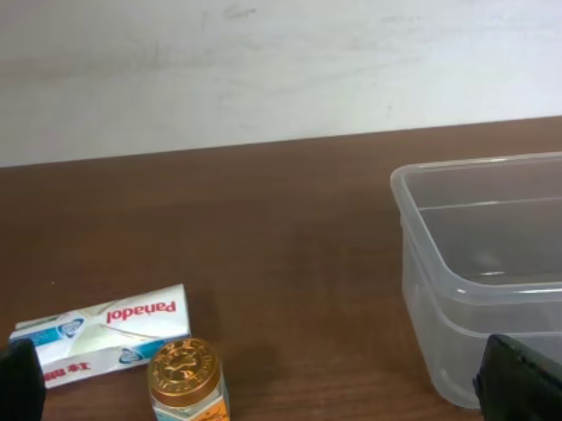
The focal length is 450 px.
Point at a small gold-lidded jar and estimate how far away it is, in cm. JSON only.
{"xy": [184, 375], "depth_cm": 23.8}
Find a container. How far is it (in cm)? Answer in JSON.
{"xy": [557, 240], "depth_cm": 32.4}
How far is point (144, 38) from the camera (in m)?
0.56
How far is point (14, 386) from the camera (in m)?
0.09
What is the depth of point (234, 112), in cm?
61.1
